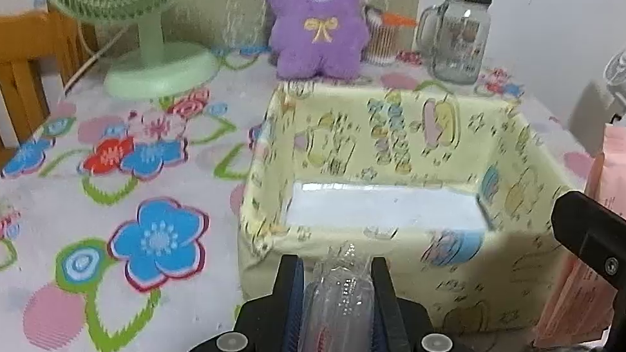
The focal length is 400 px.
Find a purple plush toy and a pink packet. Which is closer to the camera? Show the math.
Purple plush toy: pixel (317, 11), depth ≈ 49.4 cm
Pink packet: pixel (624, 184), depth ≈ 10.5 cm
Depths: 10.5 < 49.4
Closer: pink packet
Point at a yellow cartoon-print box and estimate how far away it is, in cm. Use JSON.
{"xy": [407, 268], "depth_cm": 17.9}
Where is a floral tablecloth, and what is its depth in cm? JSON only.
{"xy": [66, 230], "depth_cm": 27.6}
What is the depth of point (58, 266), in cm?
24.6
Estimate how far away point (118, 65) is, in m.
0.500
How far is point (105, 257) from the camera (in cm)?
26.1
